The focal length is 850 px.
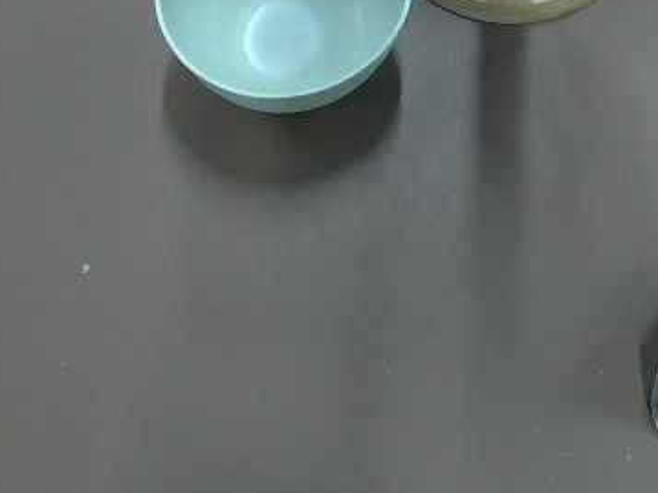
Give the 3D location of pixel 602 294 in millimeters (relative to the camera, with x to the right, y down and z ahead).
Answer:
(139, 25, 442)

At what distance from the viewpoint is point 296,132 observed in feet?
1.567

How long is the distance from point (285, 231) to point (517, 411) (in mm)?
152

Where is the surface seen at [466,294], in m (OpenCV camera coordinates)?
(0.071, 0.025, 0.445)

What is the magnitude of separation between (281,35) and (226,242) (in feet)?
0.406

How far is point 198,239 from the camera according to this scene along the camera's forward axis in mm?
461

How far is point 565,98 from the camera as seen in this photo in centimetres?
47.6

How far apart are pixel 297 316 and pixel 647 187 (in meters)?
0.197

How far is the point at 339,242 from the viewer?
0.457 metres

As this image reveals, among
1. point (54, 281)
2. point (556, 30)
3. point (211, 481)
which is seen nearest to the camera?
point (211, 481)

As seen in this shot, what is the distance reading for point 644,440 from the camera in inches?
16.52

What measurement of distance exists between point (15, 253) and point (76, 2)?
160mm

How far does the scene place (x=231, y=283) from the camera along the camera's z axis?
1.486ft

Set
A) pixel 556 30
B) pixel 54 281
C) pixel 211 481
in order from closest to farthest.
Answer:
pixel 211 481, pixel 54 281, pixel 556 30

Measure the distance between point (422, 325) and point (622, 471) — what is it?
11.8 centimetres

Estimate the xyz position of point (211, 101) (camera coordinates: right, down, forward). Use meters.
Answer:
(-0.068, -0.083, 0.486)

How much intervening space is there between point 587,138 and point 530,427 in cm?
16.0

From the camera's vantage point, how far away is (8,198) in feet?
1.555

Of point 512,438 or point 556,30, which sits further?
point 556,30

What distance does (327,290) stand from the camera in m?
0.449

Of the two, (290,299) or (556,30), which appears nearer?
(290,299)

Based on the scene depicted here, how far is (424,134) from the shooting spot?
473 mm

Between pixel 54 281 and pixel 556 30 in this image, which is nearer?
pixel 54 281
